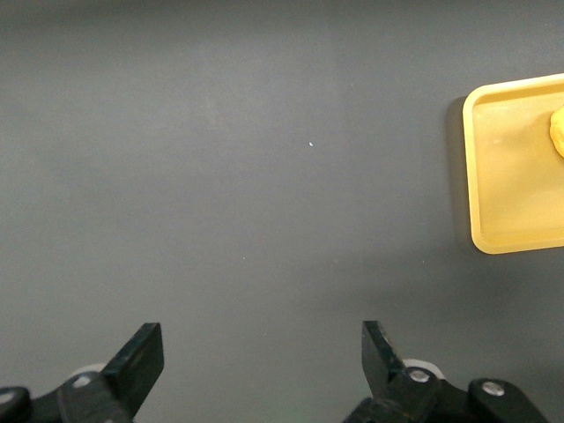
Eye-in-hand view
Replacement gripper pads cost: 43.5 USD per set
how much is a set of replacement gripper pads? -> A set of replacement gripper pads costs 43.5 USD.
Estimate, in the real 3D scene, the distance from the spot at pixel (181, 367) to the tray at (510, 175). No need to be exact. Reply in plain English. -> Somewhere around 678 millimeters.
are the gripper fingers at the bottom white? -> No, they're black.
Compute the depth of the tray at (510, 175) in camera coordinates. No need to be exact. Reply in plain English. -> Maybe 552 millimeters.
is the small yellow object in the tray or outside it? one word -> In
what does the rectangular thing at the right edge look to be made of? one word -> Plastic
